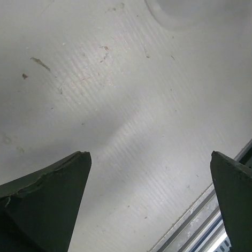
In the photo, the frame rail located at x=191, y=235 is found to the right of the gripper.
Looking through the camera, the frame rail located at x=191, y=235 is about 11.2 in away.
